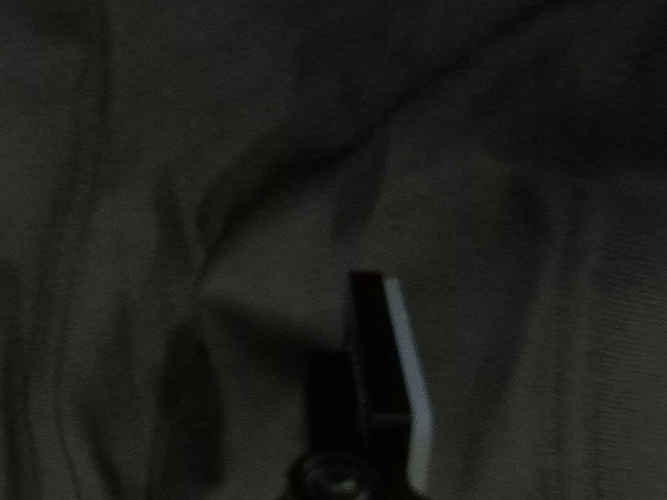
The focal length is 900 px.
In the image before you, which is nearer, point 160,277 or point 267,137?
point 267,137

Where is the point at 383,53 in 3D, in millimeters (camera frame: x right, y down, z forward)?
(9, -37, 177)

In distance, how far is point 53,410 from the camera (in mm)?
228

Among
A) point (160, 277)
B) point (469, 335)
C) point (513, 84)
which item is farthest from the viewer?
point (160, 277)

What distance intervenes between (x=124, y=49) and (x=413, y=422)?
11.7cm

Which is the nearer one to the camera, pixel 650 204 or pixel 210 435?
pixel 650 204

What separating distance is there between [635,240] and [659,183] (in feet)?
0.038

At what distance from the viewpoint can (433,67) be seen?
175 millimetres

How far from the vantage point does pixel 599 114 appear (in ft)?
0.550

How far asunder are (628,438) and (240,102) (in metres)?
0.106

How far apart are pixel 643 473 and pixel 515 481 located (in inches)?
1.03

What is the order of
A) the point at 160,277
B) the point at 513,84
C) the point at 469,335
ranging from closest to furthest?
the point at 513,84
the point at 469,335
the point at 160,277

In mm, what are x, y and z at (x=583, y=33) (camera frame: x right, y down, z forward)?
(43, -37, 162)

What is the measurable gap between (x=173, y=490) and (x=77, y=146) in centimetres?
8.9

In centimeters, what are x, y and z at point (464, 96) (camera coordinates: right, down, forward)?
(2.4, -2.8, 17.3)

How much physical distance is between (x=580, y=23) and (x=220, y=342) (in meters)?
0.101

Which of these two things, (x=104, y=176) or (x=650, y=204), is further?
(x=104, y=176)

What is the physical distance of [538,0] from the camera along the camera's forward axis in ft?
0.537

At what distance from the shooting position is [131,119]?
0.651ft

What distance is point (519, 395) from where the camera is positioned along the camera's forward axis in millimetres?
192

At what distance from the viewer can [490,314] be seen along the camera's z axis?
0.620 feet

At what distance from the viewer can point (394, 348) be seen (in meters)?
0.120

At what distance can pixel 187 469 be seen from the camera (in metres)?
0.222
